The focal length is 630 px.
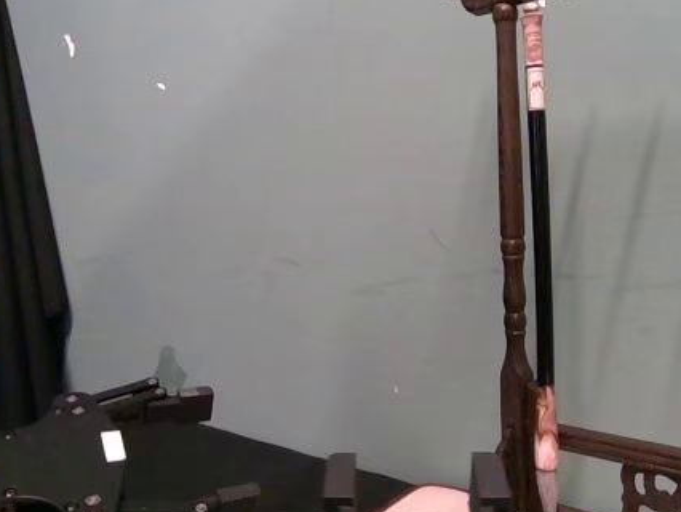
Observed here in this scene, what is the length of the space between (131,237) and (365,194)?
0.33 m

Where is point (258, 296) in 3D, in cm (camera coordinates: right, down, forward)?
(-7.9, 4.0, 61.6)

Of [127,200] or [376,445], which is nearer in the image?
[376,445]

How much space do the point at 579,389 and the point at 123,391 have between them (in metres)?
0.30

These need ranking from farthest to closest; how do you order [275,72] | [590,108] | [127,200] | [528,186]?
[127,200], [275,72], [590,108], [528,186]

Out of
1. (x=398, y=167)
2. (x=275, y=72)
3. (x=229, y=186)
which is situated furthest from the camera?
(x=229, y=186)

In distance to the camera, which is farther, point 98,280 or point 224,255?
point 98,280

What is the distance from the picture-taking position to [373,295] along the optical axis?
0.53 m

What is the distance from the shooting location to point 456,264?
1.573ft

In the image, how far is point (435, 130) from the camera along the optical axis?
1.562 feet

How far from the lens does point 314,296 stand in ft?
1.87

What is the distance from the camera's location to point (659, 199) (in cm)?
38.8

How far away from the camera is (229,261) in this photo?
63.8 cm

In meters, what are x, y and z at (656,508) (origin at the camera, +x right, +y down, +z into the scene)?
(0.158, 0.127, 0.298)

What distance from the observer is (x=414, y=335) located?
50.7 centimetres

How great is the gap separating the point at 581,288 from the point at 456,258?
0.317 feet

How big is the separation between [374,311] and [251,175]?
181mm

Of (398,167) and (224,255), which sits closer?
(398,167)

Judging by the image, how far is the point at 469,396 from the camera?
19.07 inches

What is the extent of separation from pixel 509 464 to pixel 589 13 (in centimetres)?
28.8

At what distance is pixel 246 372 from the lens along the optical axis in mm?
644

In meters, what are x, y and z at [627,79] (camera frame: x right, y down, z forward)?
(0.183, -0.113, 0.391)

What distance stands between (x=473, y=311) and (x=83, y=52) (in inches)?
21.49
